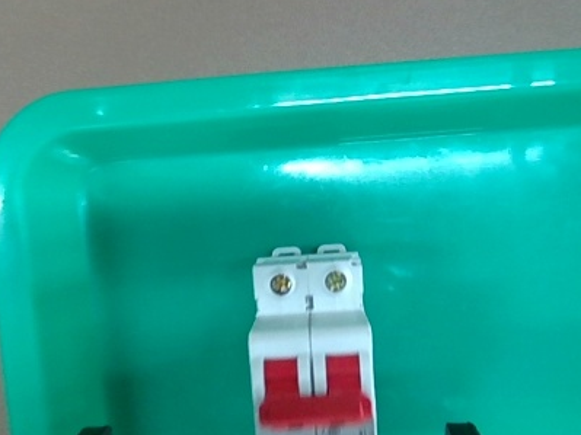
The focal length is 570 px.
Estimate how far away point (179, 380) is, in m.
0.226
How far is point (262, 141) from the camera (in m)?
0.213
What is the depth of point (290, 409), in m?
0.157
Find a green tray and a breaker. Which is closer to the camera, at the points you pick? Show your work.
Green tray: at (561, 214), depth ≈ 22.2 cm
Breaker: at (310, 330), depth ≈ 16.1 cm
Comparison: 16.1 < 22.2
Closer to the camera: breaker
